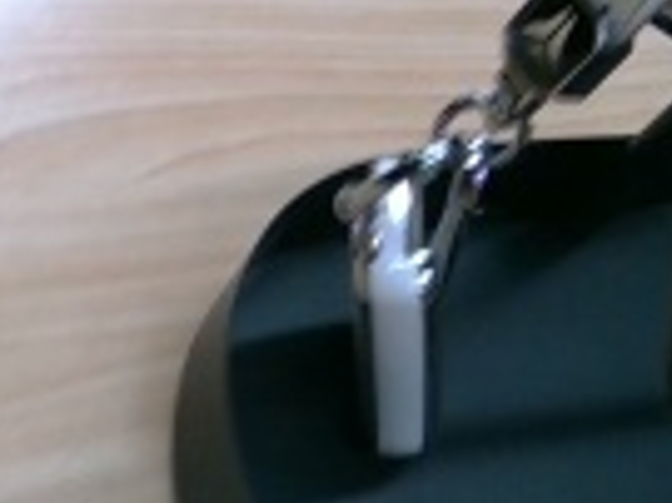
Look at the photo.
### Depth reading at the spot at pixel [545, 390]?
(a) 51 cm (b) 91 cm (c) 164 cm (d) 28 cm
d

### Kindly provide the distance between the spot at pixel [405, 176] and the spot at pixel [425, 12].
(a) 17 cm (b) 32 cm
a

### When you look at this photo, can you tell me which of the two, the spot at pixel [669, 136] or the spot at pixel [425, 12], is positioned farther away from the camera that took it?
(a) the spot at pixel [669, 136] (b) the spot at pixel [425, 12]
b

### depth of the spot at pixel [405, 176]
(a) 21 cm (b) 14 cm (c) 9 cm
a

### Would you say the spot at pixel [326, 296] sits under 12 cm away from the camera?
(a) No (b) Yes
a

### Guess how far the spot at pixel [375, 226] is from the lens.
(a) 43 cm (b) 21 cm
b

